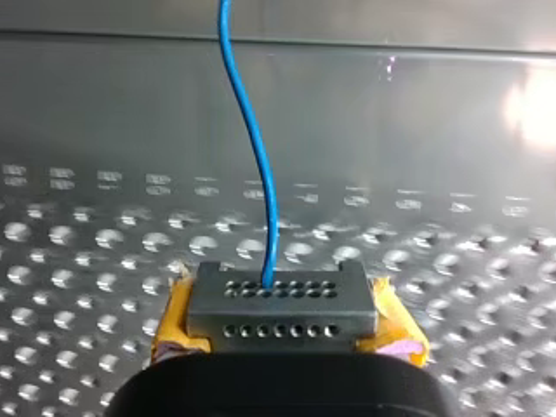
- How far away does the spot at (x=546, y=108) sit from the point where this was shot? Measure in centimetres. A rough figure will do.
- Approx. 19 centimetres
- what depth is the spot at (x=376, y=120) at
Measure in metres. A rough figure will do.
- Approx. 0.20 metres
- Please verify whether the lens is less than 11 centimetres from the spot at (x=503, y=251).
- No
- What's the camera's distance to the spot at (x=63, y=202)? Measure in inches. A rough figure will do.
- Approx. 9 inches
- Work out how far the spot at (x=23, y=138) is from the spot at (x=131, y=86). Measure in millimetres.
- Approx. 51 millimetres
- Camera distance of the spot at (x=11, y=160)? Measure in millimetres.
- Approx. 214 millimetres
